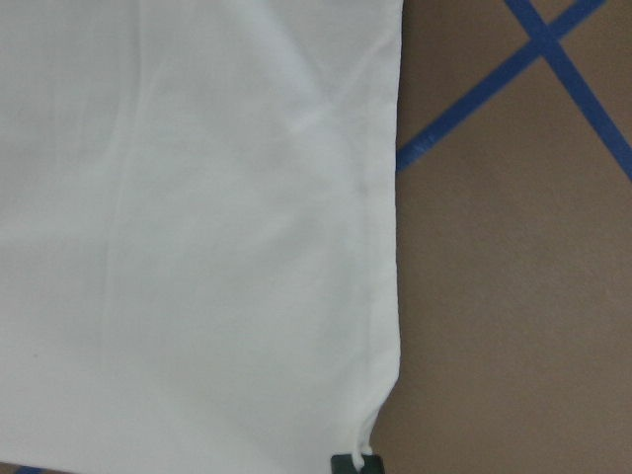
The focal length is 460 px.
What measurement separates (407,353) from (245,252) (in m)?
0.107

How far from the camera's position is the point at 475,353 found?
10.23 inches

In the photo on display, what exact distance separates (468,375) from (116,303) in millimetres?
199

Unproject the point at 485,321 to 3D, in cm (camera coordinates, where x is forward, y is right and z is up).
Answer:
(25.7, 9.4, -4.8)

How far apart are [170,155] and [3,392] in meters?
0.159

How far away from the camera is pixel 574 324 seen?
10.25 inches

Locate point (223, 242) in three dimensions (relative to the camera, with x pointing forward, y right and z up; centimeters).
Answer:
(23.8, -4.9, -0.4)

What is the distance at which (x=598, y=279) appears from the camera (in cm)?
25.6

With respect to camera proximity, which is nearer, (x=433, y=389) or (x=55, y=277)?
(x=55, y=277)

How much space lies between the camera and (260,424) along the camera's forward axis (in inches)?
9.83

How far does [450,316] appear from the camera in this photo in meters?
0.255

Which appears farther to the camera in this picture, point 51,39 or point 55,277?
point 55,277

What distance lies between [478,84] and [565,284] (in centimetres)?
12.1

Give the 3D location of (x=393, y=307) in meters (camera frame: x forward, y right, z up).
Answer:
(0.240, 0.040, -0.038)

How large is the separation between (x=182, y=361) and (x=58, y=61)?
0.163 m

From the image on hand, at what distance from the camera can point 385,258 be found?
239 mm

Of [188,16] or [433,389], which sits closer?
[188,16]

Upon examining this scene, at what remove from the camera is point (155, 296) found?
9.50 inches

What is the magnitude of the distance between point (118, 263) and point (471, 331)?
19.5 centimetres

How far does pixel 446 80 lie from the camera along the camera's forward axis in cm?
23.2

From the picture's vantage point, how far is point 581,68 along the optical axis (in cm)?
23.4
